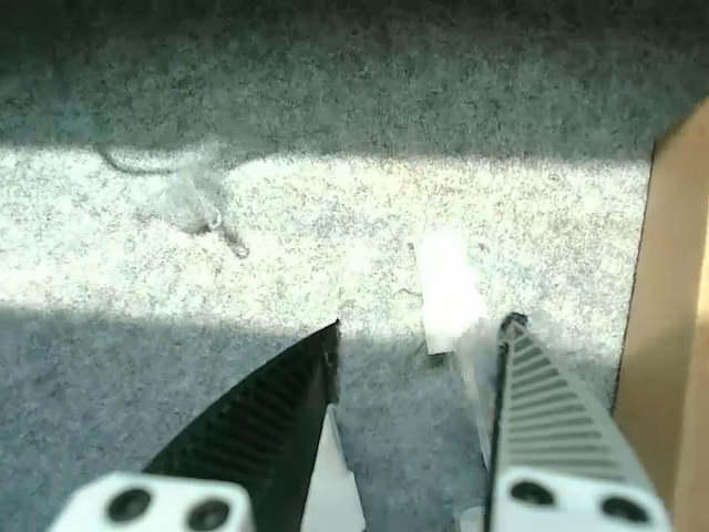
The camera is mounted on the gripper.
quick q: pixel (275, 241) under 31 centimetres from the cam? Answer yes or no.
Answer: Yes.
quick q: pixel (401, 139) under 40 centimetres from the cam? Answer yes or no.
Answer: Yes.
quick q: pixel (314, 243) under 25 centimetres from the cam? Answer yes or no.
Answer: Yes.
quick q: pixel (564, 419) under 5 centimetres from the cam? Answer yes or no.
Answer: No.
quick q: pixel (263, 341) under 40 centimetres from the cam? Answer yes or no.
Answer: Yes.
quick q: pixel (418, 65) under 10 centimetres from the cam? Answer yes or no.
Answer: No.
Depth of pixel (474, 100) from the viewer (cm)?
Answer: 19.1
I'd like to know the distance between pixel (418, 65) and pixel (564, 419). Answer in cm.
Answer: 14.7
